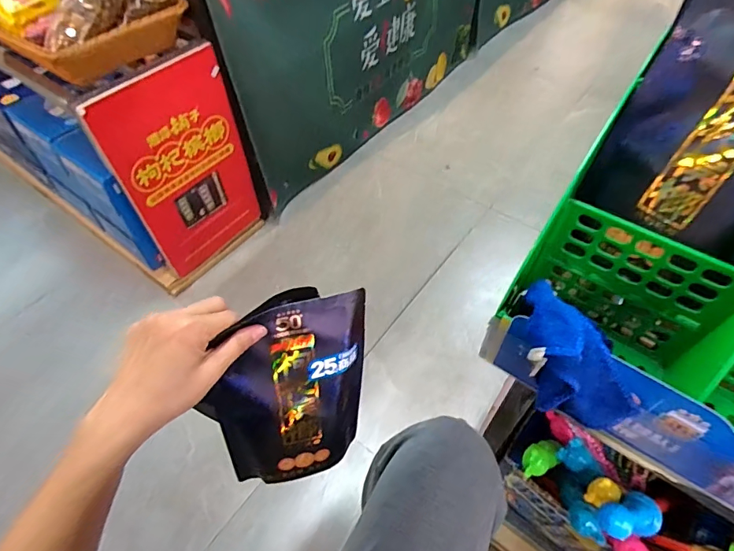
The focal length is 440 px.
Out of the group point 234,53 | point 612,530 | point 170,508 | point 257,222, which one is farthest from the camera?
point 257,222

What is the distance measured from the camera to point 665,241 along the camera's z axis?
0.362 meters

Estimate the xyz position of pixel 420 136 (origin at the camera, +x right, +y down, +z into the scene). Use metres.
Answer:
(0.189, -0.494, 1.561)

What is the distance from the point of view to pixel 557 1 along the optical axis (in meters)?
2.375

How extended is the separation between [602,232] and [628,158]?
0.243 feet

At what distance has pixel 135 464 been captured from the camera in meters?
0.850

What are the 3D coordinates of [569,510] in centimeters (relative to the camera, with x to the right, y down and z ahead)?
(28.3, 32.9, 61.4)

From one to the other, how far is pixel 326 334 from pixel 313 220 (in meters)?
0.922

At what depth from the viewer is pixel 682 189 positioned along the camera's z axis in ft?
1.209

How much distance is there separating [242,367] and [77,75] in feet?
2.526

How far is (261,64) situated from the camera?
102.7 centimetres

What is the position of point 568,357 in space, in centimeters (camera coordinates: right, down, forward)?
(15.0, 6.1, 32.7)

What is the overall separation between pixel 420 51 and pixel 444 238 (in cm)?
76.8

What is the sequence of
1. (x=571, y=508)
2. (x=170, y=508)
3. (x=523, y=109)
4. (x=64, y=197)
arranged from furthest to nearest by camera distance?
(x=523, y=109)
(x=64, y=197)
(x=170, y=508)
(x=571, y=508)

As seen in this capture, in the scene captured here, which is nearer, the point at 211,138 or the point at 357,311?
the point at 357,311

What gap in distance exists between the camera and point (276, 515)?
2.801 feet

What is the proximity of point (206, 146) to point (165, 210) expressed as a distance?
0.175 m

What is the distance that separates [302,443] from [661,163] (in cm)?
43.7

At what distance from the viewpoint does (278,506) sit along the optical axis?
86.0 cm

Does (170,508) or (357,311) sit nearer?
(357,311)

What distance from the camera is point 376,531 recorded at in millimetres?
425

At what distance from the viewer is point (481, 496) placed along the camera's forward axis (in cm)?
43.7

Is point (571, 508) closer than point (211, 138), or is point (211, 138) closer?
point (571, 508)
